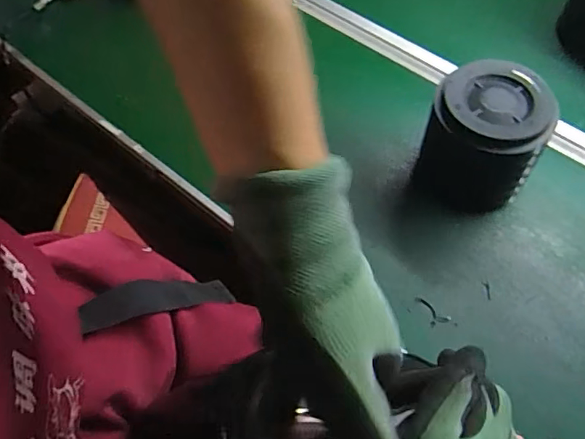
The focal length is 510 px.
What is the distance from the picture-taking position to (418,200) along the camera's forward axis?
61.6 cm

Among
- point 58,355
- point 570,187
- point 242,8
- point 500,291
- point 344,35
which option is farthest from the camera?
point 344,35

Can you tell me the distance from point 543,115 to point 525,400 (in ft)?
0.931

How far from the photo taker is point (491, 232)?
587 millimetres

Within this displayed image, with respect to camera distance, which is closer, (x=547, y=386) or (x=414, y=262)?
(x=547, y=386)

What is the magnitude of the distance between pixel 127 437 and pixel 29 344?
0.164 m

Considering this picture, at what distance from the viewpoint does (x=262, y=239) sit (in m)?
0.196

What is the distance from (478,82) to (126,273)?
0.401 metres

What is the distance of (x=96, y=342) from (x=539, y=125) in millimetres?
453

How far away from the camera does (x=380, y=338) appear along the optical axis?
0.731 ft

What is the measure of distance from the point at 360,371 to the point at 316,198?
73 mm

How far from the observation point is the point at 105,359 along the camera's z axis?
37.8 cm

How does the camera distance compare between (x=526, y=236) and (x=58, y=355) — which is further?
(x=526, y=236)

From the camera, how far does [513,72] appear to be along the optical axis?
21.07 inches

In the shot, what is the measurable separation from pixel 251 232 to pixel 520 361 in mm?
422

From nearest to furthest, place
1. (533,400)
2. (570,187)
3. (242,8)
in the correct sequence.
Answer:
1. (242,8)
2. (533,400)
3. (570,187)

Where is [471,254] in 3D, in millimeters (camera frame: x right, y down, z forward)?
(203, 39, 578)

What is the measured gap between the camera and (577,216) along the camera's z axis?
0.594m

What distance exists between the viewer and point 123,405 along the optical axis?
38.2 cm

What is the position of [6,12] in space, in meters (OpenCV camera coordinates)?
(-0.451, -0.325, 0.804)

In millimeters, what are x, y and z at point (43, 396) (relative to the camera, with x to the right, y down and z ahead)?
(-122, 87, 250)

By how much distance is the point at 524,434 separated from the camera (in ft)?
1.591

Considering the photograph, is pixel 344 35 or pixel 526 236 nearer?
pixel 526 236
